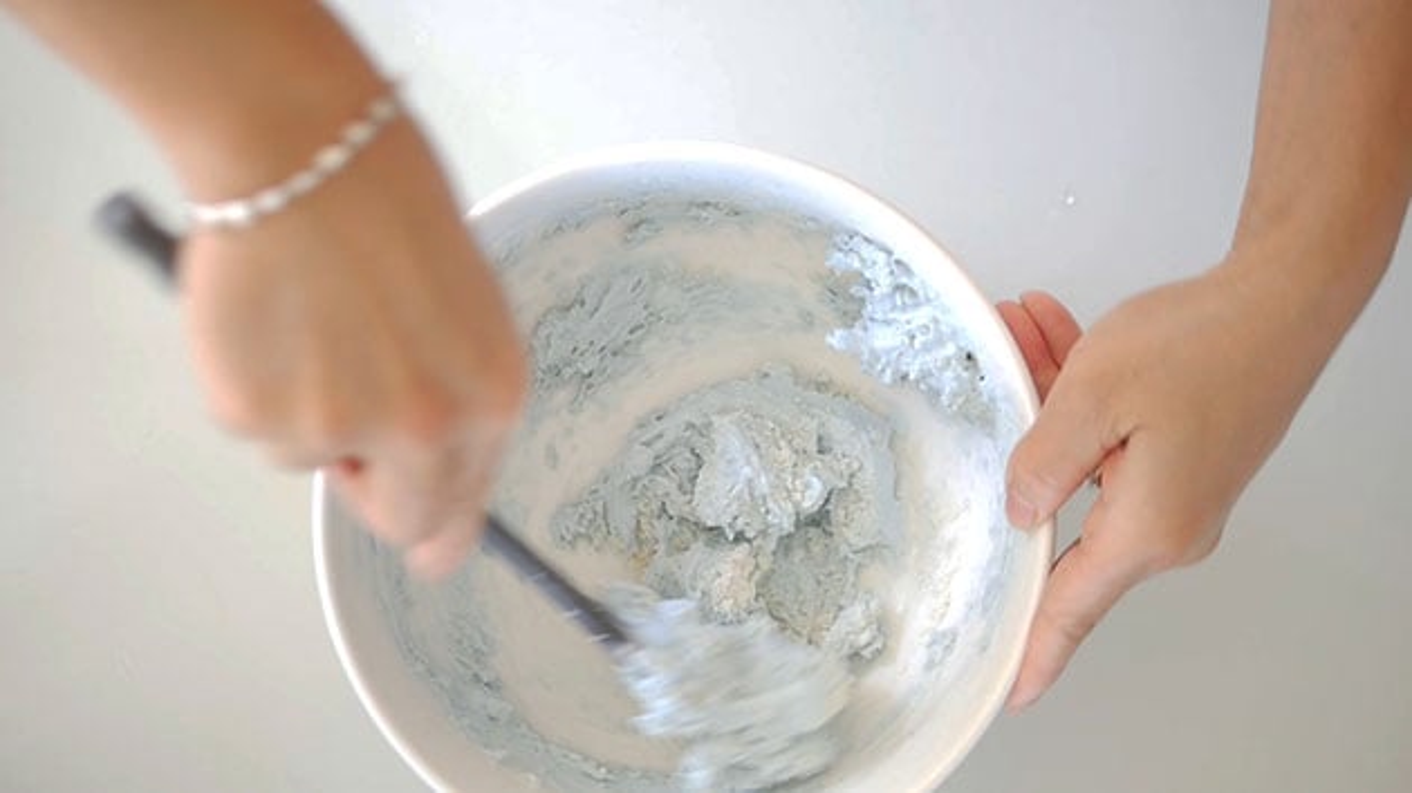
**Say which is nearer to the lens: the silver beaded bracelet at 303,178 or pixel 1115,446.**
The closer one is the silver beaded bracelet at 303,178.

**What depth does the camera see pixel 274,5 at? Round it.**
I'd say 0.54m.

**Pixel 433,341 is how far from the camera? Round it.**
It's about 0.56m away.

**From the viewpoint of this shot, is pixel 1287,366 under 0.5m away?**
No

